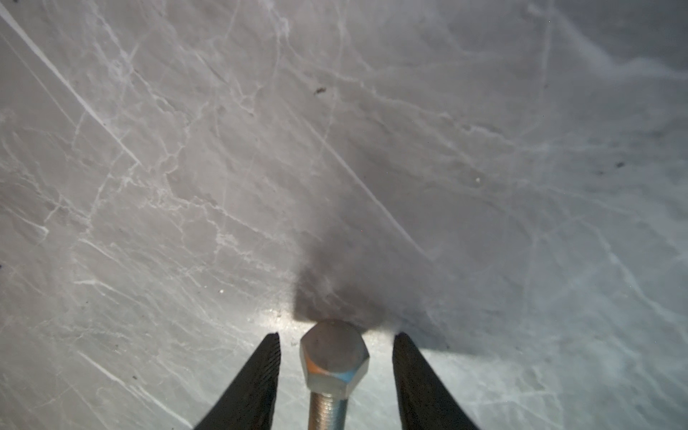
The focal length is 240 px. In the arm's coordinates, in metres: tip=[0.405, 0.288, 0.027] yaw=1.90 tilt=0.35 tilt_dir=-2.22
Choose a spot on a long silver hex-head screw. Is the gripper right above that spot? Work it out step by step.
Long silver hex-head screw: pixel (335, 357)
Spot straight below the gripper: (333, 346)
Offset right in the picture ~ 0.003 m
Offset up in the picture ~ 0.002 m
Picture right, in the arm's axes = (cos(yaw), sin(yaw)) = (cos(1.90), sin(1.90)) = (-0.323, 0.946)
Picture up, in the arm's axes = (-sin(yaw), cos(yaw)) = (-0.946, -0.323)
Move = offset right * picture right + offset up * picture up = 0.003 * (-0.323, 0.946) + 0.002 * (-0.946, -0.323) = (-0.003, 0.002) m
Goal = tip + move = (0.405, 0.288) + (-0.003, 0.002) = (0.402, 0.290) m
Distance to move = sqrt((-0.003)**2 + 0.002**2) = 0.004 m
Lined up (within 0.02 m)? 0.004 < 0.02, so yes
